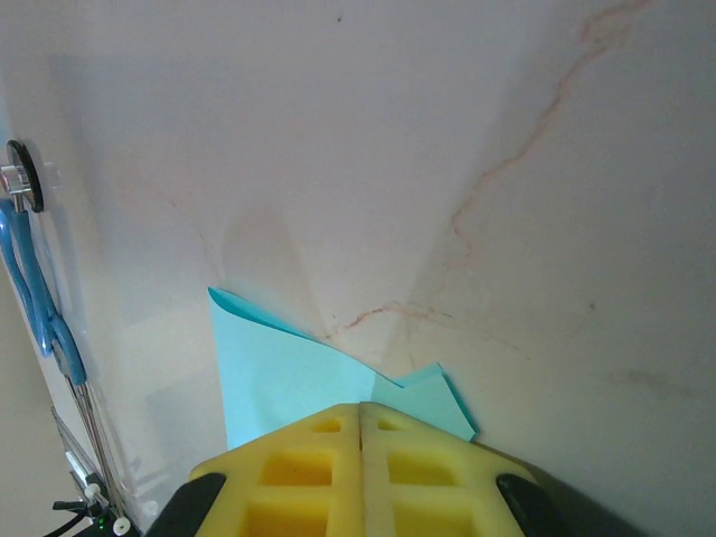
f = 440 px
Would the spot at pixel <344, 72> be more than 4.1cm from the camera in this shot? yes
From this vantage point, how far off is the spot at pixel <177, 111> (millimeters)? 116mm
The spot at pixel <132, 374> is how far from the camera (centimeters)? 23cm
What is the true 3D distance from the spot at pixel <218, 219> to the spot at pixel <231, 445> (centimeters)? 8cm
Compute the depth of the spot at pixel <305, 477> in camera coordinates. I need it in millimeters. 73mm
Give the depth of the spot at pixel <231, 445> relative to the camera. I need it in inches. 6in
